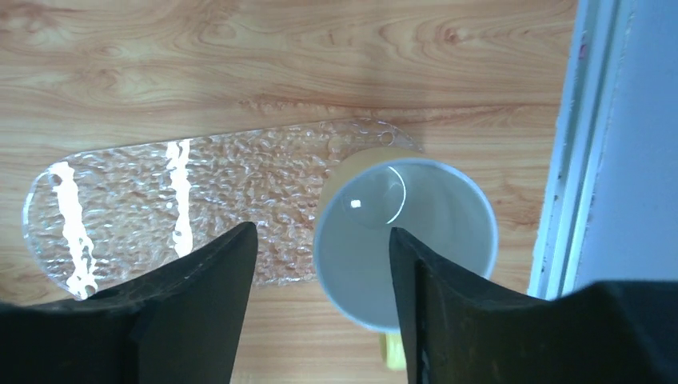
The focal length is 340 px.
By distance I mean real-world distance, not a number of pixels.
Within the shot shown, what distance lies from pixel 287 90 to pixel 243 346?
0.204 meters

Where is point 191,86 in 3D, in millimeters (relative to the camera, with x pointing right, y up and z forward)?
(-96, 69, 227)

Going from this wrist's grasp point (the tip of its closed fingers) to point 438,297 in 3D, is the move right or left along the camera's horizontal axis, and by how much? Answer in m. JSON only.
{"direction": "right", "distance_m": 0.030}

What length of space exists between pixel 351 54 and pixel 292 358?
240 mm

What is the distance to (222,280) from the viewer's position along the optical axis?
105 mm

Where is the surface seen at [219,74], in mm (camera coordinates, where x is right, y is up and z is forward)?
(-77, 76, 227)

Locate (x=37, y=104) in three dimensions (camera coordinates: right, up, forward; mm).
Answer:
(-198, 57, 226)

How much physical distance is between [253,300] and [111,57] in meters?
0.196

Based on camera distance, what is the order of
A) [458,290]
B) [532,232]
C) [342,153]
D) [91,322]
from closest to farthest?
[91,322] < [458,290] < [342,153] < [532,232]

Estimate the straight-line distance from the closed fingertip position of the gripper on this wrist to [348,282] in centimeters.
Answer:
2.9

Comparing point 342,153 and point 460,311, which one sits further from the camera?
point 342,153

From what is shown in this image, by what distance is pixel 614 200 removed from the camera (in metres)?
0.288

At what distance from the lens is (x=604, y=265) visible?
298 millimetres

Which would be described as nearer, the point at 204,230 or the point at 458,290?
the point at 458,290

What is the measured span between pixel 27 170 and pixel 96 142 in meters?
0.053

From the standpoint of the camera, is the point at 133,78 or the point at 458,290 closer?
the point at 458,290

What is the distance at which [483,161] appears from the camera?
0.816 feet

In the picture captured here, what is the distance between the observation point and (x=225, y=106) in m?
0.231

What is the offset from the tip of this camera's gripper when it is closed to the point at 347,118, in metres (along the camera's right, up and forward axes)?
(0.014, 0.068, 0.088)

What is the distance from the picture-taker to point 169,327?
7.1cm

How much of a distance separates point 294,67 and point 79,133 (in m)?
0.153

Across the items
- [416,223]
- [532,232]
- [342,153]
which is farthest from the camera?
[532,232]

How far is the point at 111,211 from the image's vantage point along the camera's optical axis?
0.245 m

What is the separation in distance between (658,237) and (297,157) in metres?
0.272

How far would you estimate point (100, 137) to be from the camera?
23.3 centimetres

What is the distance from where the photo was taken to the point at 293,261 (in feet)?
0.855

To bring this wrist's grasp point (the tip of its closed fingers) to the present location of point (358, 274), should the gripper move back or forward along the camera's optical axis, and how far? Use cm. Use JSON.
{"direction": "forward", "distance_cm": 2.2}
